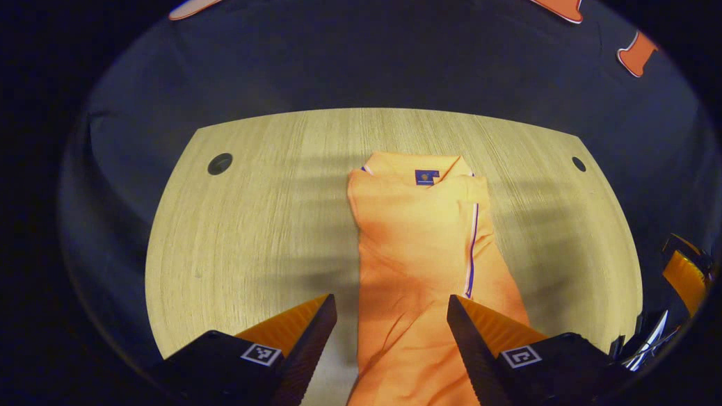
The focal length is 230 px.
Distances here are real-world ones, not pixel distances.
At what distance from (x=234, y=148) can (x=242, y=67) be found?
19.4 cm

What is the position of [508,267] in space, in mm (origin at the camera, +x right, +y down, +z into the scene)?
(215, 108, 263)

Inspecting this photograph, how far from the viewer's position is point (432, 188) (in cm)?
32.5

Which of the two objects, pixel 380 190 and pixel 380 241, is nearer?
pixel 380 241

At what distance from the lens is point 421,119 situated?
0.440 metres

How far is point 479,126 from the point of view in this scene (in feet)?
1.425

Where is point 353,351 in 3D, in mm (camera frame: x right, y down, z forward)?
(-18, 209, 221)

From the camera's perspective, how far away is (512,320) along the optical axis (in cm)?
8.7

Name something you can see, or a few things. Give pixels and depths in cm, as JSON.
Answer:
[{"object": "orange polo shirt", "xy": [421, 288], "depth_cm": 25.3}]

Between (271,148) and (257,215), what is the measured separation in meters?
0.163

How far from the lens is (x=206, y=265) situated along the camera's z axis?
0.923ft

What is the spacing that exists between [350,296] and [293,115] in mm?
433

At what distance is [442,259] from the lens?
0.270 meters

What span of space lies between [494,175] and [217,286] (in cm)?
51.8

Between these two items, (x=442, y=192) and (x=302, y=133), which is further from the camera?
(x=302, y=133)

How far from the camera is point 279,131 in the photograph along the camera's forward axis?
0.432 m

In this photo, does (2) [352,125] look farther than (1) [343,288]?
Yes

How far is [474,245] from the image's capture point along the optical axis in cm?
27.8
